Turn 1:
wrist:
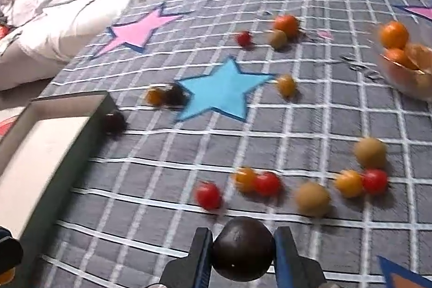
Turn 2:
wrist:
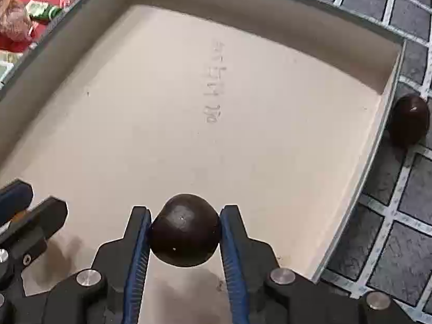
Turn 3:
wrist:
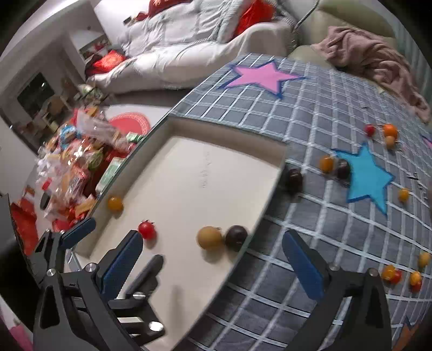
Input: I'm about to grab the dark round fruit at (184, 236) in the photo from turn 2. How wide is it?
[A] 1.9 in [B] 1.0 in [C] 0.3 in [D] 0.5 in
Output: B
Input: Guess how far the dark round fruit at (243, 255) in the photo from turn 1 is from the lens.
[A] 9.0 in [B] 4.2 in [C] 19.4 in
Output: B
